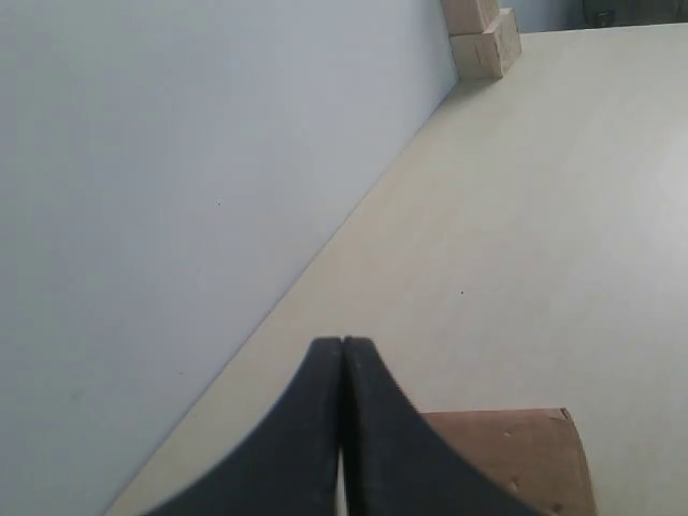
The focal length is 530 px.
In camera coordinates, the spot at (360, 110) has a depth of 759 millimetres.
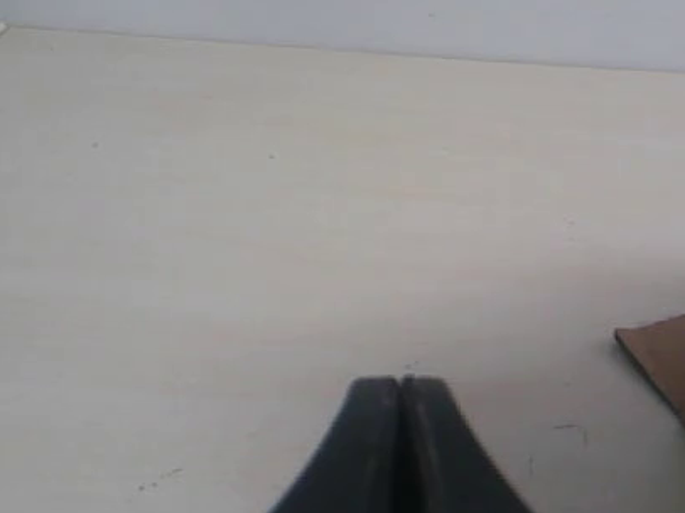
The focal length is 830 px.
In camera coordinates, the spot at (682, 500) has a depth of 315 millimetres.
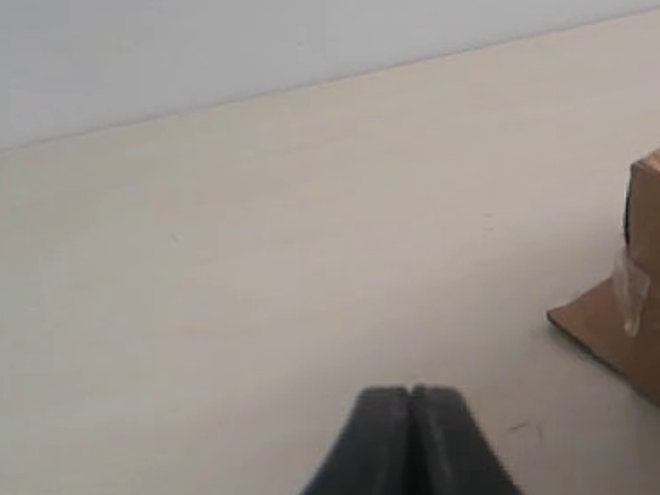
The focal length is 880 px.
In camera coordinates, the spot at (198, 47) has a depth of 643 millimetres.
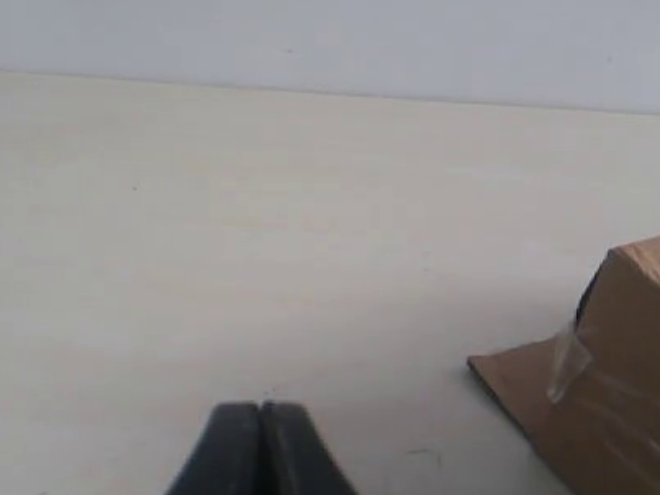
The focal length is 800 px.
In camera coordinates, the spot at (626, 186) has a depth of 573 millimetres.
